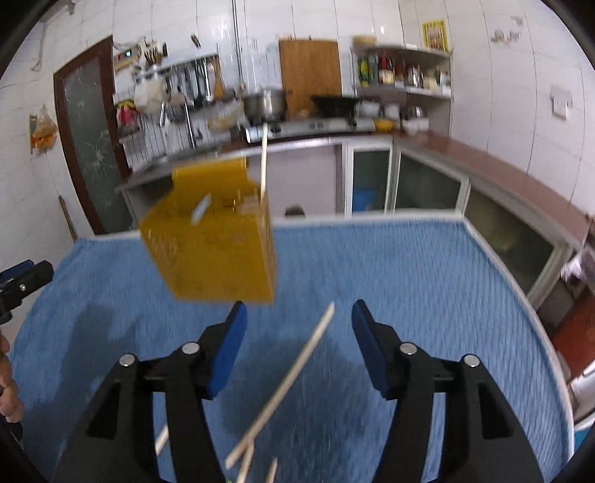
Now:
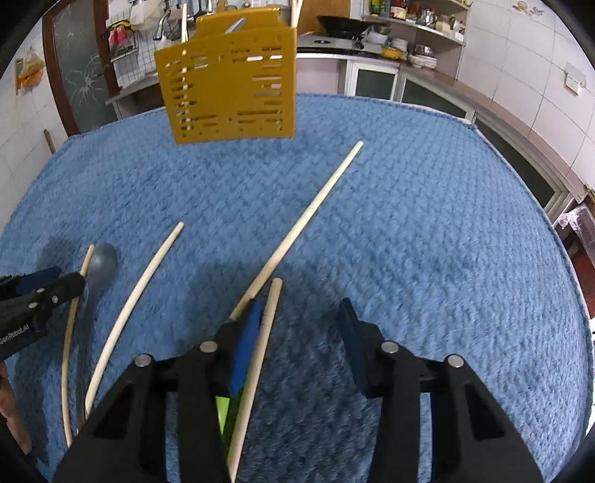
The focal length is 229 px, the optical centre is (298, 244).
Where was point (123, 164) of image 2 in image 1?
[132, 308]
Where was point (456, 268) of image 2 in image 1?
hidden
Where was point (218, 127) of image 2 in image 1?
[207, 293]
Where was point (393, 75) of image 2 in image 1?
[388, 152]
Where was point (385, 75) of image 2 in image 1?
[380, 153]
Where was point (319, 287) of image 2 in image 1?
[280, 450]
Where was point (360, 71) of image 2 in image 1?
[355, 154]
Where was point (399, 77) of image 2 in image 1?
[394, 153]
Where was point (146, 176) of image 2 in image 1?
[153, 332]
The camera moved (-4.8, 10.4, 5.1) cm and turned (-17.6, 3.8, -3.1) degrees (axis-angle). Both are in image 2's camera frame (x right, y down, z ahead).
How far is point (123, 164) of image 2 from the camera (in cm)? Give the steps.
Same point in image 1: (132, 308)
Lens distortion: too large to triangulate
Depth by eye ≈ 22.2 cm
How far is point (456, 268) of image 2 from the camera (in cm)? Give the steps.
Same point in image 1: hidden, so can't triangulate
Depth by eye ≈ 14.3 cm
